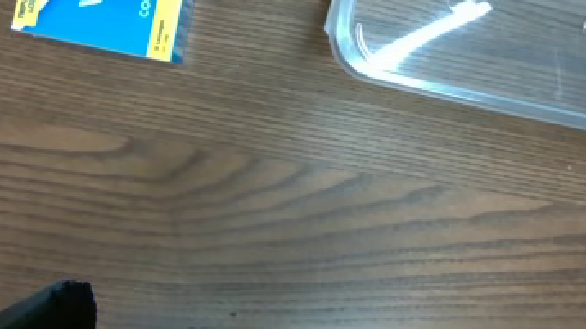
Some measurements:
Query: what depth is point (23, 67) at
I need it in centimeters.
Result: 30.6
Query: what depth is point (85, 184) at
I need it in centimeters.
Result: 31.3
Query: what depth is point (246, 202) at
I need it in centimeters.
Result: 31.4
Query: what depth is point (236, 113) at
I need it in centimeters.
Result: 30.9
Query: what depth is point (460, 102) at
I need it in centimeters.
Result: 30.8
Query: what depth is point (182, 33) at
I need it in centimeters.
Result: 30.5
